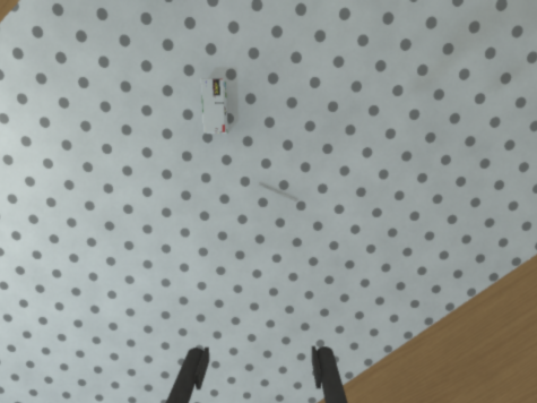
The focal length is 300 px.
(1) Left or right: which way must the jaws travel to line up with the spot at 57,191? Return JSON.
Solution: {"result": "left"}
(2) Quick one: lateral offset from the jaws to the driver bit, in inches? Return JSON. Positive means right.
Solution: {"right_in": 0.5}
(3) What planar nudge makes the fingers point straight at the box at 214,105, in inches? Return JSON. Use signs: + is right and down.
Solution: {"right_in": -2.6, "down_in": -6.6}
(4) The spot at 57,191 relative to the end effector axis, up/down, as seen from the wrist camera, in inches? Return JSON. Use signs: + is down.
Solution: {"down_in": -2.4}
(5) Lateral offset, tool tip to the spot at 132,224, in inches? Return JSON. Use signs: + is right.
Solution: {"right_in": -7.5}
